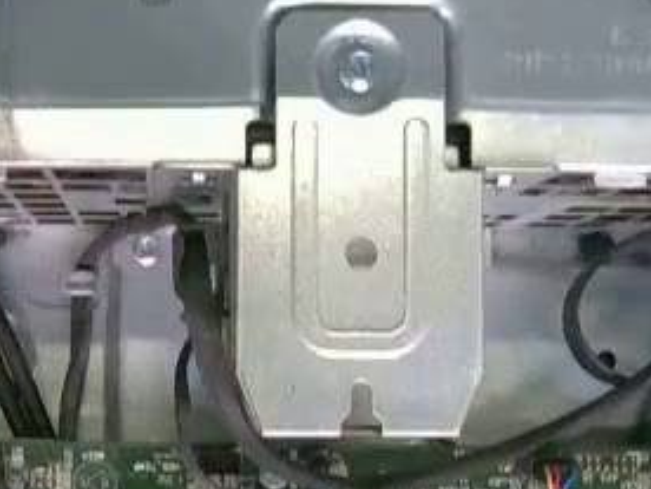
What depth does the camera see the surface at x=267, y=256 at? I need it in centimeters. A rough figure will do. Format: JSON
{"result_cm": 19}
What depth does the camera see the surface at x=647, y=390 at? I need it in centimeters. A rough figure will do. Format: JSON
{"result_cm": 29}
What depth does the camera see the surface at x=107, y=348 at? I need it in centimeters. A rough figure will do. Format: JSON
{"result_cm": 27}
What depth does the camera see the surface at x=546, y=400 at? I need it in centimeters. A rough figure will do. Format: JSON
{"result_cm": 29}
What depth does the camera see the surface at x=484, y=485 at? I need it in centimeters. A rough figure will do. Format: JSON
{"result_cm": 27}
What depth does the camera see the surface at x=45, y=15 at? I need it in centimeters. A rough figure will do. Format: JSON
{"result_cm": 18}
